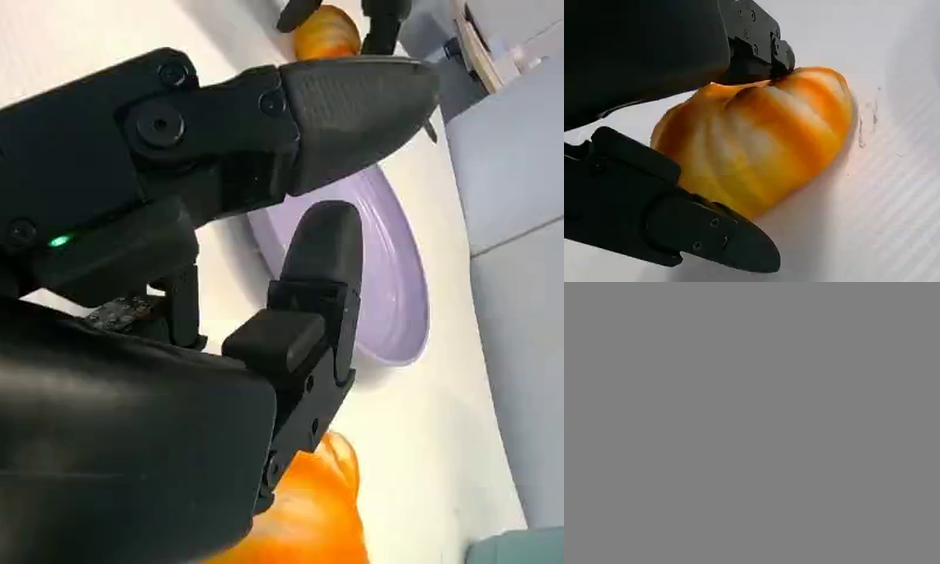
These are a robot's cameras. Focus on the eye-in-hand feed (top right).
<question>Is the bread near (754, 144) less than 60 millimetres from the camera? Return JSON.</question>
<answer>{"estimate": false}</answer>
<question>Can you tell me which is farther away, pixel (934, 49) or pixel (789, 122)? Return JSON.</question>
<answer>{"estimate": "pixel (934, 49)"}</answer>
<question>Find which of pixel (858, 38) and pixel (744, 162) lies farther from the camera. Return JSON.</question>
<answer>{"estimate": "pixel (858, 38)"}</answer>
<question>In terms of distance to the camera, which is greater: pixel (934, 69) or pixel (737, 124)? Return JSON.</question>
<answer>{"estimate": "pixel (934, 69)"}</answer>
<question>What's the as-the-crow-flies distance from the bread near (754, 144) to pixel (737, 124) (mm)? Return JSON.</question>
<answer>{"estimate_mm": 11}</answer>
<question>How far back from the lens is pixel (923, 66) (mm)? Return JSON.</question>
<answer>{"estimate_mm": 157}</answer>
